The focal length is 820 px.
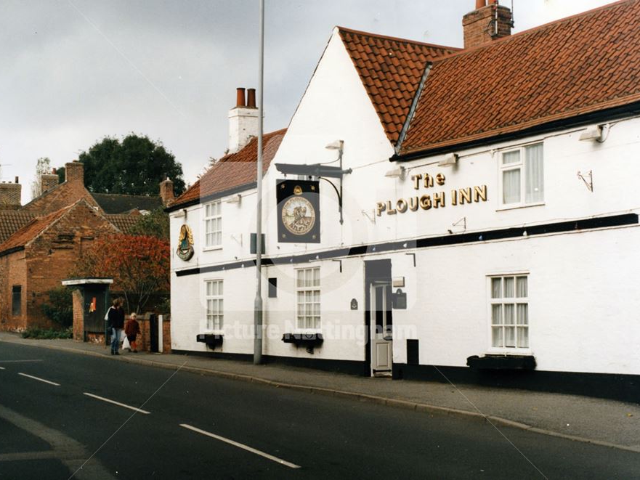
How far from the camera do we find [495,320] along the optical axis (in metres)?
17.7

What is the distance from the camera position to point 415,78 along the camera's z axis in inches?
879

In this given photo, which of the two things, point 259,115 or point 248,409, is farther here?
point 259,115

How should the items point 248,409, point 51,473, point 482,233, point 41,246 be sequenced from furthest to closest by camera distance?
1. point 41,246
2. point 482,233
3. point 248,409
4. point 51,473

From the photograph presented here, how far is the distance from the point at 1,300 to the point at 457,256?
38.8 m

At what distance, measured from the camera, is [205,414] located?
13.9 meters

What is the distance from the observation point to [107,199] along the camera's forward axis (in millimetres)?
70737

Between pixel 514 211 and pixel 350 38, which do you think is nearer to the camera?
pixel 514 211

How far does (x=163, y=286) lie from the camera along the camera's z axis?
38708 mm

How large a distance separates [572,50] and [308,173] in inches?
282

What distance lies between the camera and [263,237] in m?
25.6

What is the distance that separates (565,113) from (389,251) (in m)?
5.99

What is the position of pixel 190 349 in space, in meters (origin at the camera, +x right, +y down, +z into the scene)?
(-4.68, 3.97, 29.50)

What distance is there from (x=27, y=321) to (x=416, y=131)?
31.1m

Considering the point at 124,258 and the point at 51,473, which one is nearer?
the point at 51,473

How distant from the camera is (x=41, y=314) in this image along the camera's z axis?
44.8m

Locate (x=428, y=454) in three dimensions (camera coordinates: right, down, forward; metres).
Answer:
(1.37, 2.73, 10.40)

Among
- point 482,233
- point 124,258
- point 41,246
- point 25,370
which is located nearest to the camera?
point 482,233

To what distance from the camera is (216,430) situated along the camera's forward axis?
1206 cm

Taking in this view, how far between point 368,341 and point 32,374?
8.82m

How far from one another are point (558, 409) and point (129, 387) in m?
9.30

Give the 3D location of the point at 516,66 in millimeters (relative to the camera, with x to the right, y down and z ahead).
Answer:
(4672, -4122, 19477)

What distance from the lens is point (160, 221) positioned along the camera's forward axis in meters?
44.0
